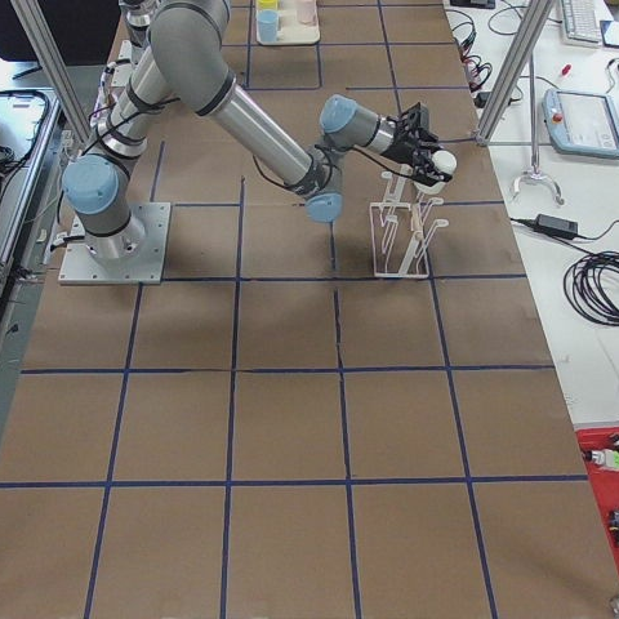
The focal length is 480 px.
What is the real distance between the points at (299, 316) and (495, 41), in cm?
141.3
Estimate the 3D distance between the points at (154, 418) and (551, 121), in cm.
147.5
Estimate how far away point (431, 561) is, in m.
0.87
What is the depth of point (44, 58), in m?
1.16
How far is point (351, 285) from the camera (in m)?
1.17
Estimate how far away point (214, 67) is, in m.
0.78
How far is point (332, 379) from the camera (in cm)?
104.9
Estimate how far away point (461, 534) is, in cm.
89.5
